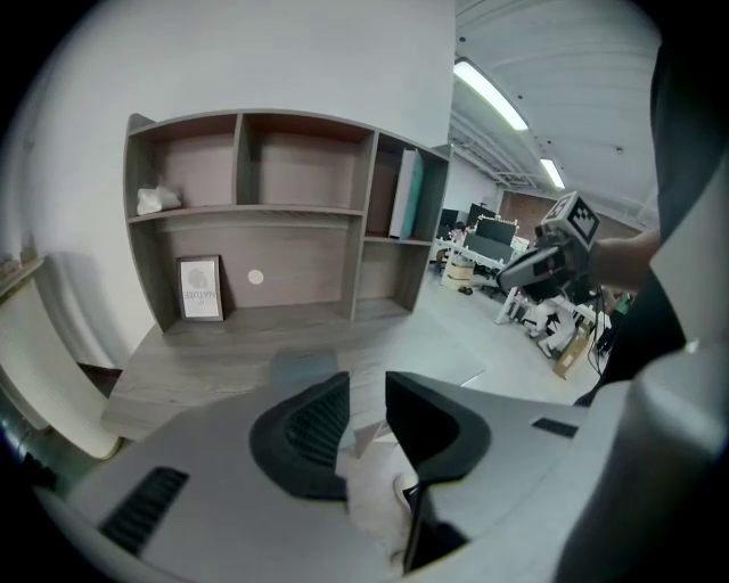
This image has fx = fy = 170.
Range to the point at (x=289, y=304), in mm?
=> 595mm
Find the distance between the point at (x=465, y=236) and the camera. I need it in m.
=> 2.525m
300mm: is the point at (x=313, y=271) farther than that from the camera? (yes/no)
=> Yes
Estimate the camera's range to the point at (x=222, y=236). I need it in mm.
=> 411mm
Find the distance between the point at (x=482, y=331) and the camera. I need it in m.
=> 1.856m
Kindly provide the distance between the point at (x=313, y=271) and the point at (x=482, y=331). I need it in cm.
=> 214.5cm
